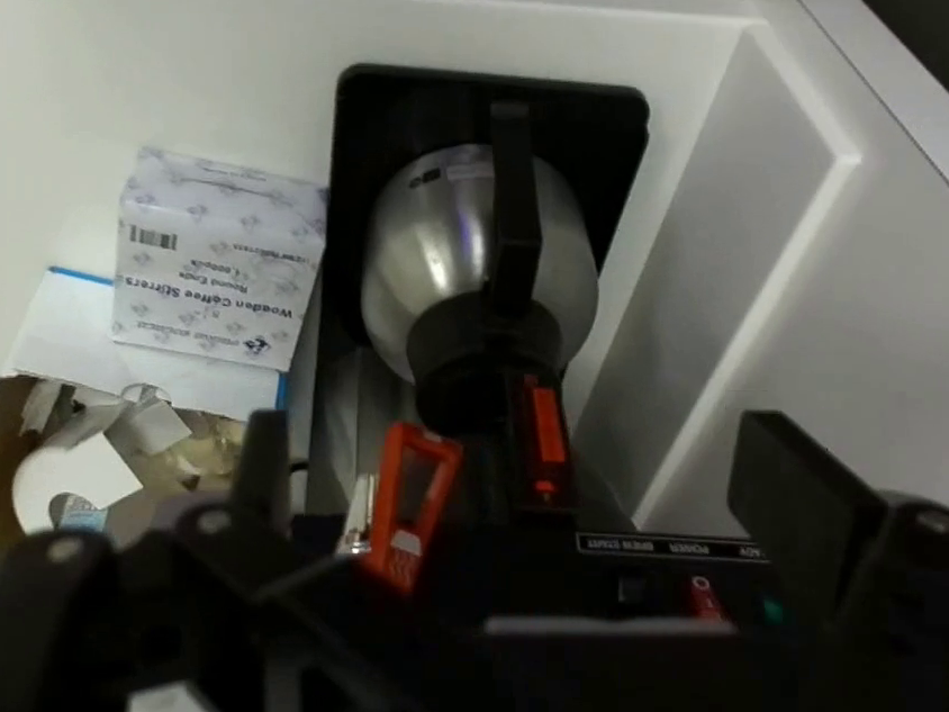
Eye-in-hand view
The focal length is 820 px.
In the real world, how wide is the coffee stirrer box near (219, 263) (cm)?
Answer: About 14.2 cm, judging by the image.
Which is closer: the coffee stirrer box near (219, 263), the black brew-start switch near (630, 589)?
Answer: That's the black brew-start switch.
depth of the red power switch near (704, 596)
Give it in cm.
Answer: The camera is 31.1 cm from the red power switch near (704, 596).
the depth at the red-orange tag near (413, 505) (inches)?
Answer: 11.3 in or so.
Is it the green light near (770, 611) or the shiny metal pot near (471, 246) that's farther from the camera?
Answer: the shiny metal pot
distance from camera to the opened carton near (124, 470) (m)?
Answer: It's about 0.719 m away.
